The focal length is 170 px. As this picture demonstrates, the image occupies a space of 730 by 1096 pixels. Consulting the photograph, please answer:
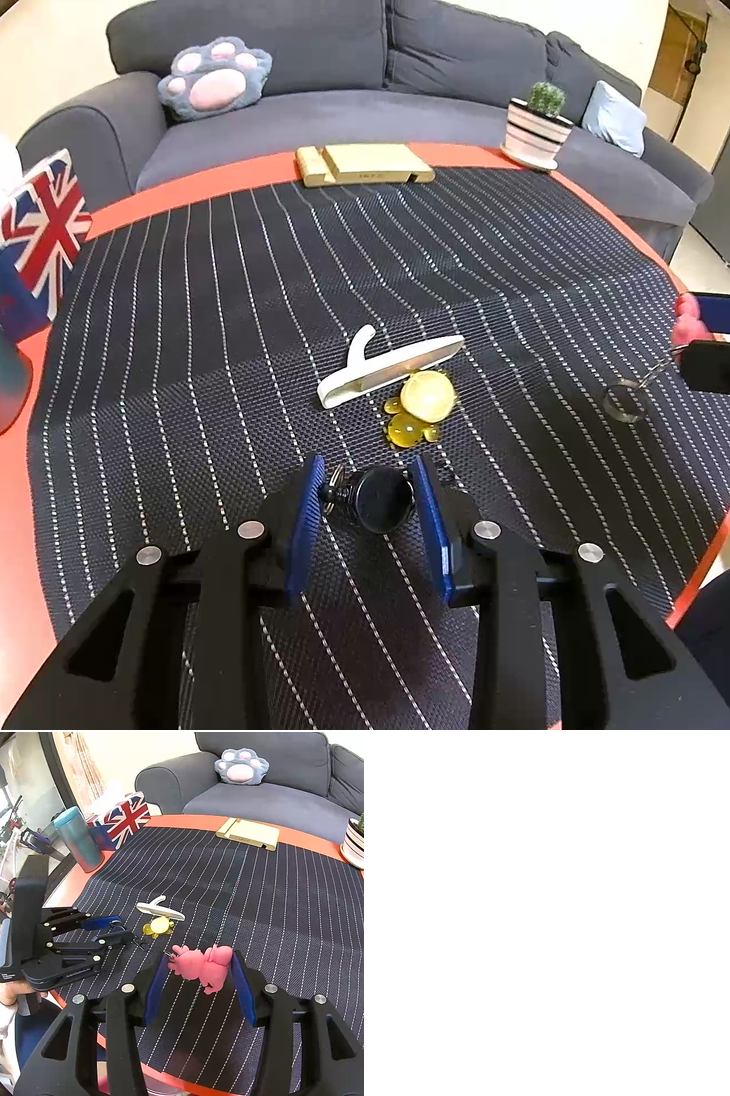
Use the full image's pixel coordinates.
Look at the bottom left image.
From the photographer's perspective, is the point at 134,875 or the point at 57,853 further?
the point at 57,853

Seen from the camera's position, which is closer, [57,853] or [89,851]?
[89,851]

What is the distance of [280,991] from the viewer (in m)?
0.069

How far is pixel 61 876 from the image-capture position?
1.252 meters

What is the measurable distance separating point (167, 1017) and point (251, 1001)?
5.51 inches

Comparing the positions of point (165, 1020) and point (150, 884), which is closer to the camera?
point (165, 1020)

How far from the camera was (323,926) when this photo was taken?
0.611ft

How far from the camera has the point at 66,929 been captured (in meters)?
0.187

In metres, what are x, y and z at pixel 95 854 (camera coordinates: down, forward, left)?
(-0.137, 0.351, 0.206)

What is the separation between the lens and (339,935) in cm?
17.1

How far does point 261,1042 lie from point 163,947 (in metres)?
0.171

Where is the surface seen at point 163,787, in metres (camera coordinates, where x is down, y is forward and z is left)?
(-0.490, 0.536, 0.084)

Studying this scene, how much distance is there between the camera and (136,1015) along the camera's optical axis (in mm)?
65

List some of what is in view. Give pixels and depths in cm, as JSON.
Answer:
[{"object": "pink pig keychain", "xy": [205, 964], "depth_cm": 11.6}]

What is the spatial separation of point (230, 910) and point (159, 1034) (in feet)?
0.611

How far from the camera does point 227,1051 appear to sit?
0.454ft

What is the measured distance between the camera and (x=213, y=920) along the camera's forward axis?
22.8 cm

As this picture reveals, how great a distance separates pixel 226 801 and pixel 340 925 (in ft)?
1.876
